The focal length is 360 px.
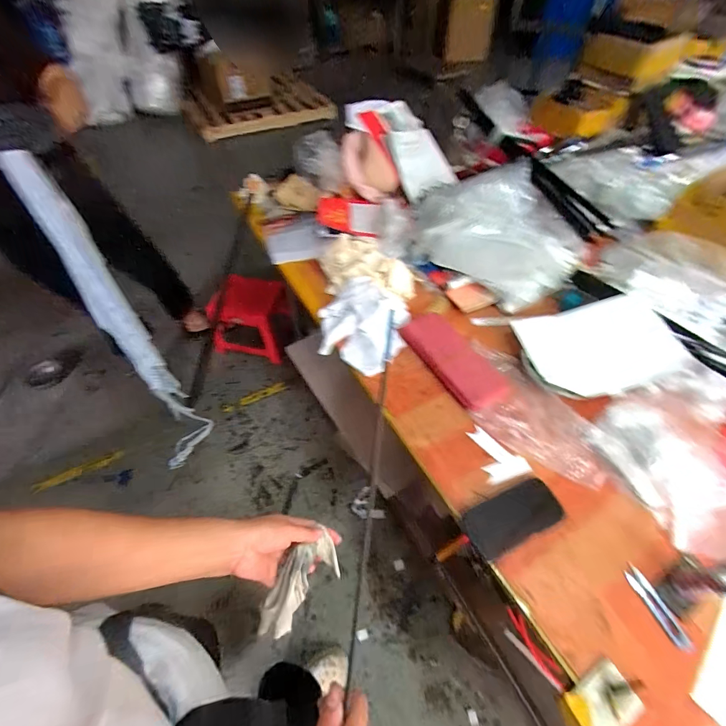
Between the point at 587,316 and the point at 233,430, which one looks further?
the point at 233,430

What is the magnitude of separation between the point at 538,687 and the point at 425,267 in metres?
1.143

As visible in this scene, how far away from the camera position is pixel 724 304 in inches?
32.79

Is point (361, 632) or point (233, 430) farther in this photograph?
point (233, 430)

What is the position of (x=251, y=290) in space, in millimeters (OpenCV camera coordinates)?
(-477, -308, 1523)

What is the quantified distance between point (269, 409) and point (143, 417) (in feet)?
1.788

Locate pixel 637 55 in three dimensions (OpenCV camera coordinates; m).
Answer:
(0.911, -1.022, 1.190)

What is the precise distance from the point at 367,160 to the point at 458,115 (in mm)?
310

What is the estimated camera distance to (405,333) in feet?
2.693

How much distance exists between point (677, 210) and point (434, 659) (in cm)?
134.4

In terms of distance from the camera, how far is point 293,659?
3.223ft

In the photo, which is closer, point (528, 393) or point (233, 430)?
point (528, 393)

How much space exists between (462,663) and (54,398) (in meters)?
1.787

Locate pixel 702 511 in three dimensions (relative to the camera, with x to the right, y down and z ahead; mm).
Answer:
(523, 230, 555)

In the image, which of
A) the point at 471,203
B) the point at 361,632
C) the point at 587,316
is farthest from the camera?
the point at 361,632

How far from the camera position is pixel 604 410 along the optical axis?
0.651 m

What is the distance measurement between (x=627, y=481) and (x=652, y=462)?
50 millimetres

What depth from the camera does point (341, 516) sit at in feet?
4.128

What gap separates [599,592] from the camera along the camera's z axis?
0.536 m

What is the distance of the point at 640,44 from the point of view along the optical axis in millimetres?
1184

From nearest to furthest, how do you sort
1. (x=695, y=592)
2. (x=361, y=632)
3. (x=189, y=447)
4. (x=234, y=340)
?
(x=695, y=592) → (x=361, y=632) → (x=189, y=447) → (x=234, y=340)

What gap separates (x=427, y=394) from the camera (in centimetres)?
72.7

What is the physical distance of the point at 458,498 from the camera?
24.53 inches
